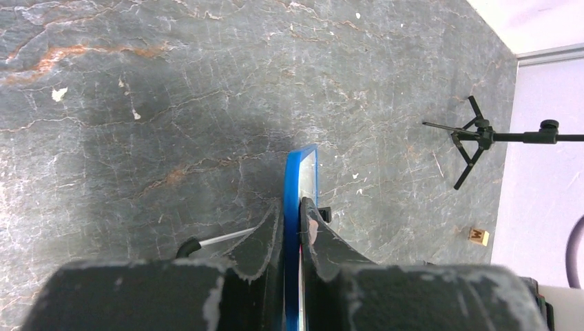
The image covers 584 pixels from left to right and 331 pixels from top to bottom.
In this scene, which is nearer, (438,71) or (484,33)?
(438,71)

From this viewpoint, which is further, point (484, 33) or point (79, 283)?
point (484, 33)

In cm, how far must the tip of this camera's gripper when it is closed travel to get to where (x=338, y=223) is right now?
24.8

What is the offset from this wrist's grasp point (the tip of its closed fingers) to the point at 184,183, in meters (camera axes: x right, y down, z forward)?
(-0.094, -0.004, 0.107)

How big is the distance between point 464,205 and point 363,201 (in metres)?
0.35

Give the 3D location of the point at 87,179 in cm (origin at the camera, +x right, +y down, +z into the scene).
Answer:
(-15.0, 0.9, 21.2)

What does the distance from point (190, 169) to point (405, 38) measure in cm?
36.7

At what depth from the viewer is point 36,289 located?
199 mm

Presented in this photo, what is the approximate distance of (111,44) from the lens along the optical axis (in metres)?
0.21

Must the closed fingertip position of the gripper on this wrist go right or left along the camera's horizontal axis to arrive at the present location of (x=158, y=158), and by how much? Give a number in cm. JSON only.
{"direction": "left", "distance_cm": 11.0}

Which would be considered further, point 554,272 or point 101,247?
point 554,272

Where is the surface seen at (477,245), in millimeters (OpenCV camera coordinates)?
(433, 188, 705)

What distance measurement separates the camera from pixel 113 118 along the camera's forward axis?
218mm

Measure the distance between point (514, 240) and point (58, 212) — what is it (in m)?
0.94

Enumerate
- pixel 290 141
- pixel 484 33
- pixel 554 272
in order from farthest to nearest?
pixel 554 272 > pixel 484 33 > pixel 290 141

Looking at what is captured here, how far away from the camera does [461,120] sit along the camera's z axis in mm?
583

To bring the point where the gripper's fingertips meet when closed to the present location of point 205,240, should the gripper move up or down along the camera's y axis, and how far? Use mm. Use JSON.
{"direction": "down", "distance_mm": 49}

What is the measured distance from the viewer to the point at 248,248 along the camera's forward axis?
0.280ft

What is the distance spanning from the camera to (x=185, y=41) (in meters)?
0.24

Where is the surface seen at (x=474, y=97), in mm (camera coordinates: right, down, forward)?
(371, -143, 614)

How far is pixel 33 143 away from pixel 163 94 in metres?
0.09

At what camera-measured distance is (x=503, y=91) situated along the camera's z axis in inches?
28.36

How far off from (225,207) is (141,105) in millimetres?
114

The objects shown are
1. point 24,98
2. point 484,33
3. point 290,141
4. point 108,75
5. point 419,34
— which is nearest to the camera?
point 24,98

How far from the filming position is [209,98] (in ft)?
0.86

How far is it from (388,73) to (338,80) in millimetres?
103

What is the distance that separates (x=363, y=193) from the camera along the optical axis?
41.1cm
